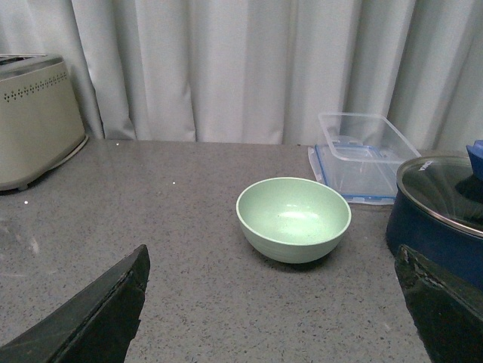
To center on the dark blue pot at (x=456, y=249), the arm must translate right.
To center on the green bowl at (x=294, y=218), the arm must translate right.
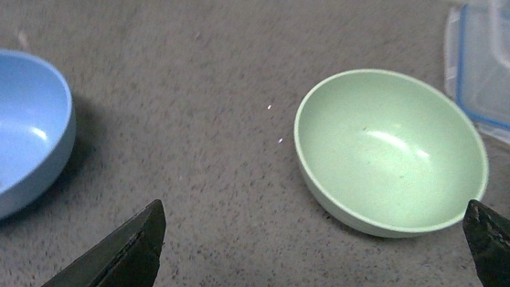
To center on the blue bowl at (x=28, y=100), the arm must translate left.
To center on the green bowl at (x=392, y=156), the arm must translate right.
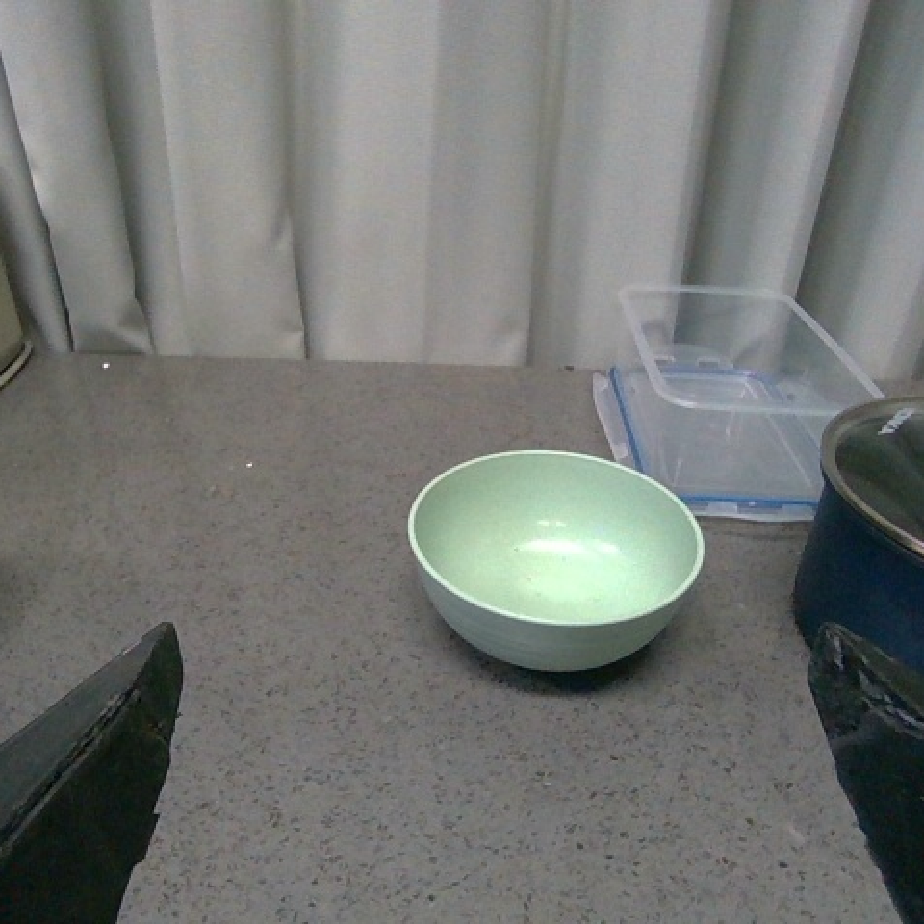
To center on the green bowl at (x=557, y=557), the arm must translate right.
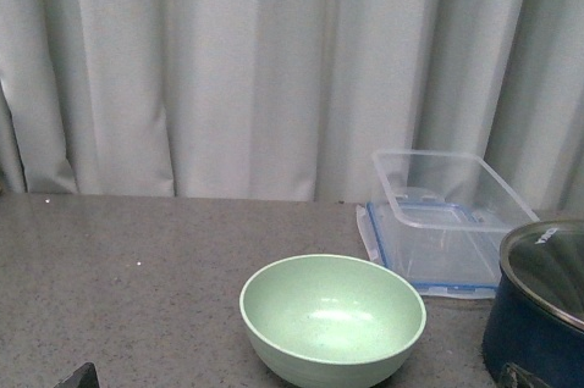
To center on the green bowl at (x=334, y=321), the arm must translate right.
